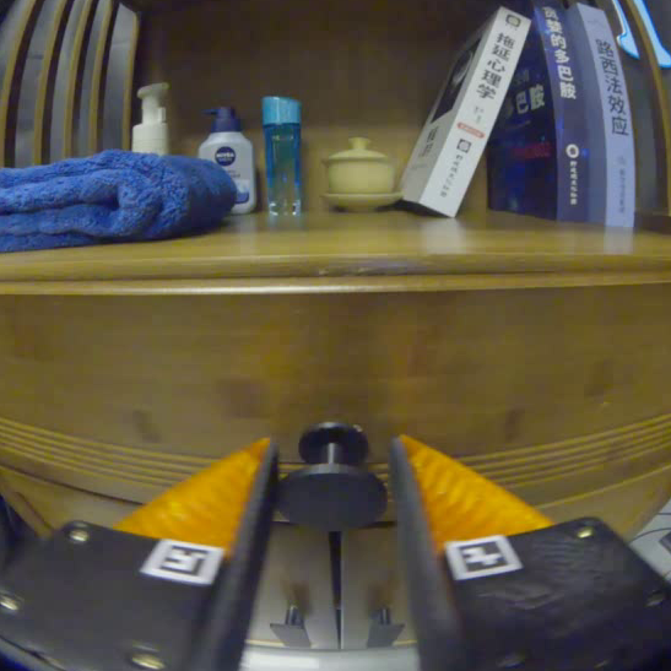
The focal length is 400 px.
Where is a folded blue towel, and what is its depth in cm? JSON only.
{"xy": [96, 200], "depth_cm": 18.9}
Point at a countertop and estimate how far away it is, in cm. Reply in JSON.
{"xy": [340, 252], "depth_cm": 15.1}
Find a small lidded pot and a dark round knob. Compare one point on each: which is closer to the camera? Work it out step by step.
Small lidded pot: at (358, 173), depth ≈ 36.7 cm
Dark round knob: at (331, 475), depth ≈ 11.0 cm
Depths: 11.0 < 36.7
Closer to the camera: dark round knob
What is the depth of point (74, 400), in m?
0.146
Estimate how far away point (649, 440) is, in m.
0.156
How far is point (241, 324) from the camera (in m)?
0.136
